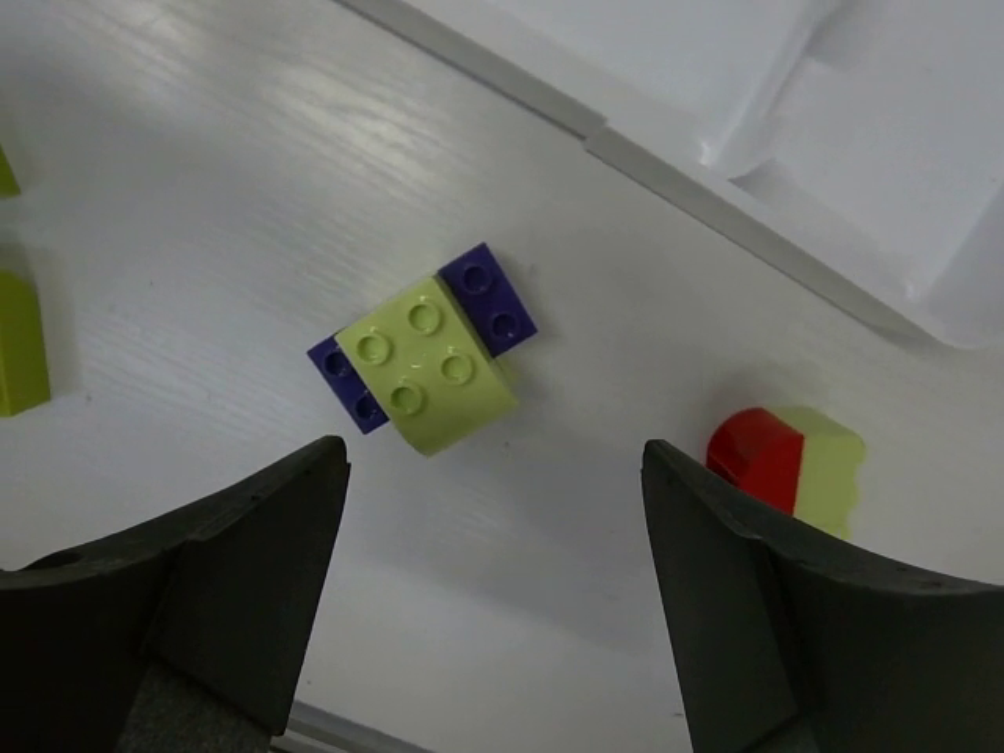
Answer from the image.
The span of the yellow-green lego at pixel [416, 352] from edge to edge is 3.3 centimetres.
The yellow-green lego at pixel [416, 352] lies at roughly 16.6 centimetres from the camera.
